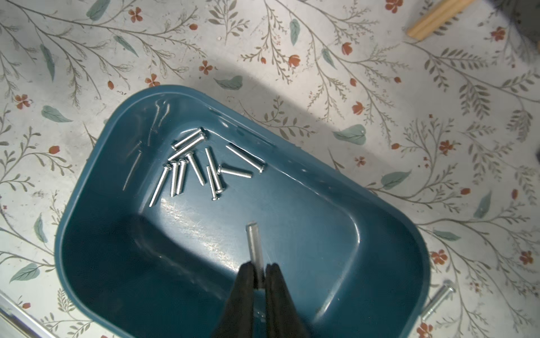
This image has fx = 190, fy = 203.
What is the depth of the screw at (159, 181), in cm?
18.6
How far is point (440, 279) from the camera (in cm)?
19.9
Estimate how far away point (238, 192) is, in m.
0.19
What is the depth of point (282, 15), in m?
0.19
